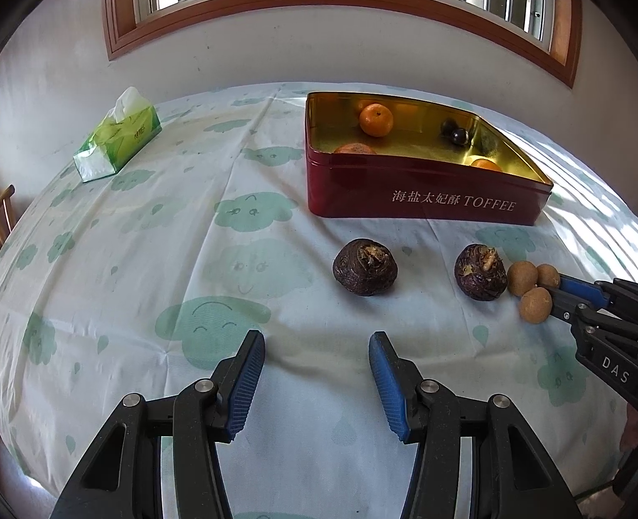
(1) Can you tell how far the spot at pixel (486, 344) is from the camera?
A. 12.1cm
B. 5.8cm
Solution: A.
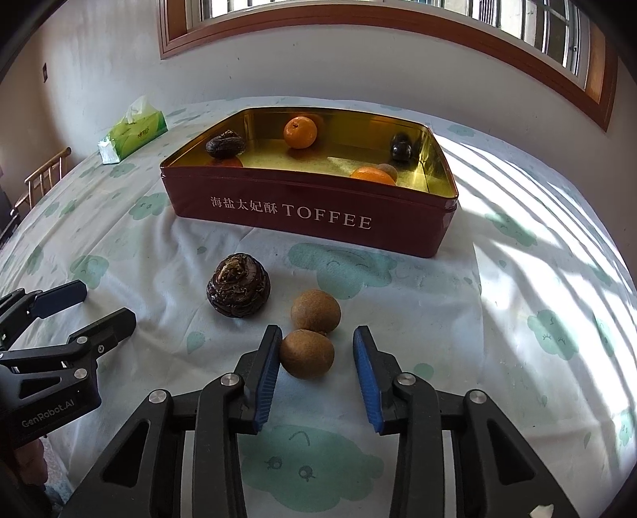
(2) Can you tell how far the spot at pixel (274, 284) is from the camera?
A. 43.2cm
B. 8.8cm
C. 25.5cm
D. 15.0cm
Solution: D.
